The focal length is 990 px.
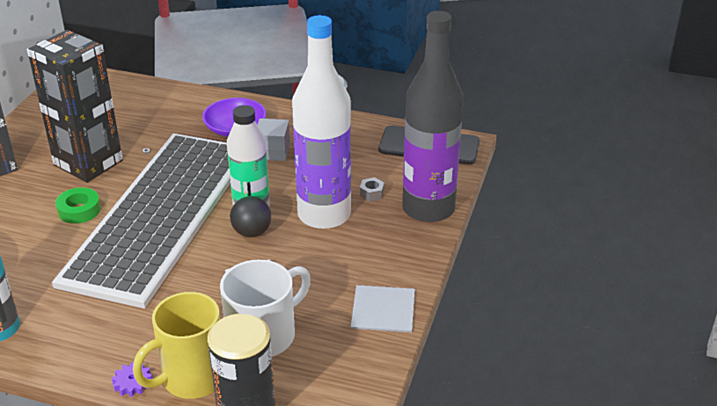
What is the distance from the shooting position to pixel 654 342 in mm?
2511

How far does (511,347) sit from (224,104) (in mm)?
1197

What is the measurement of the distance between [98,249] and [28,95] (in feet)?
1.513

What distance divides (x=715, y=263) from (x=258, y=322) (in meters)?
2.012

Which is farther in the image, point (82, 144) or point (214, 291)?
point (82, 144)

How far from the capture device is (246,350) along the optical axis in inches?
40.71

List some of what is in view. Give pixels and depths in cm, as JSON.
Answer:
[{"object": "gear", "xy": [128, 380], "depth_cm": 115.1}, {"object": "nut", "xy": [371, 189], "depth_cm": 142.7}, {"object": "bottle", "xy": [322, 134], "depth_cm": 128.8}, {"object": "mug", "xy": [265, 290], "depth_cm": 123.1}]

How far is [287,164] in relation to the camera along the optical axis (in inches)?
59.23

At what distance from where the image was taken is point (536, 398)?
236.5 cm

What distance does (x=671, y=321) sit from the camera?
257.1 cm

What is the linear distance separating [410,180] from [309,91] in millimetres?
202

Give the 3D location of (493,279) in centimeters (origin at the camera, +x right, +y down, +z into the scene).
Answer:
(36.6, 20.7, 269.9)

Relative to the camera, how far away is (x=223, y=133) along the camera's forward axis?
1.534 metres

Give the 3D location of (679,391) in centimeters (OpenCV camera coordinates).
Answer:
(77.2, 45.3, 238.2)

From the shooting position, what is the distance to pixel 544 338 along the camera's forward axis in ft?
8.271

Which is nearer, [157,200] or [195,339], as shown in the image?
[195,339]

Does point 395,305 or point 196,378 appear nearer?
point 196,378

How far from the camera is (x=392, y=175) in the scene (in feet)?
4.866
